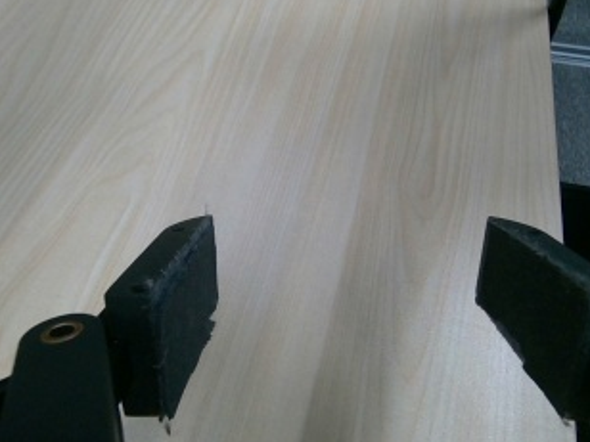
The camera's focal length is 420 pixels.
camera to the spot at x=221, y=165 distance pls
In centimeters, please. It's about 25 centimeters away.
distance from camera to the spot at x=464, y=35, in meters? The spot at x=464, y=35 sits about 0.29 meters away.
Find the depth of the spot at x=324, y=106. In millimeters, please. Around 263 millimeters.
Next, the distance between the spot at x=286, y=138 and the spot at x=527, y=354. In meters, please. Approximately 0.19 meters.
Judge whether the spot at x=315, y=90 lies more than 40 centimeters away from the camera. no
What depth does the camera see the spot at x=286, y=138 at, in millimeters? I'd estimate 251 millimeters.
